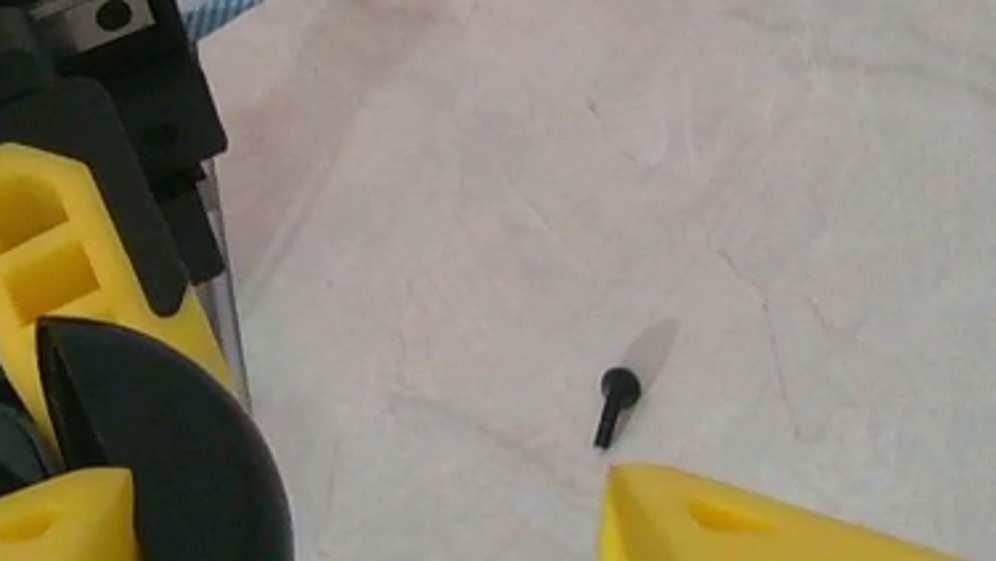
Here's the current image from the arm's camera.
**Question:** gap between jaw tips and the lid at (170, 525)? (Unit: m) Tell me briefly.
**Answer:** The separation between the fingertips and the lid at (170, 525) measures 0.019m.

